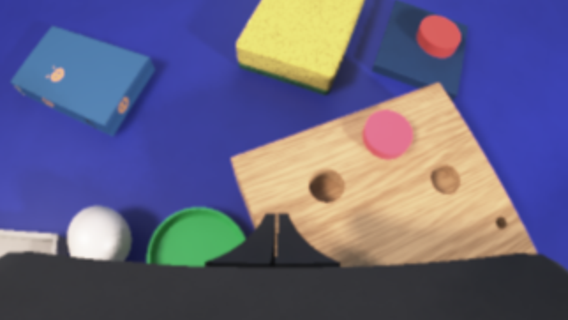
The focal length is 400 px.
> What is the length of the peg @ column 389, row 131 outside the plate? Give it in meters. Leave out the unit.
0.007
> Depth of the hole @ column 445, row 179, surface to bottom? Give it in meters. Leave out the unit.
0.009
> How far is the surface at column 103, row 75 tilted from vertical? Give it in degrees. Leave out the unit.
90
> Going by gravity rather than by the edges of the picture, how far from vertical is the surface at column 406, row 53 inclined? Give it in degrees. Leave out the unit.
90
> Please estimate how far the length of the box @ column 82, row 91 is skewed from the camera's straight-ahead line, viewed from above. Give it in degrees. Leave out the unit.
69
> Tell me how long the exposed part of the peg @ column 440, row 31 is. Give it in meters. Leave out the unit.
0.011
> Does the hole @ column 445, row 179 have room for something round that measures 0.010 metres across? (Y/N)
Y
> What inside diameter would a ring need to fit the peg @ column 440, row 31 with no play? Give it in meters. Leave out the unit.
0.032
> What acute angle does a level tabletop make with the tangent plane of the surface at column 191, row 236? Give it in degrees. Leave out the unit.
0
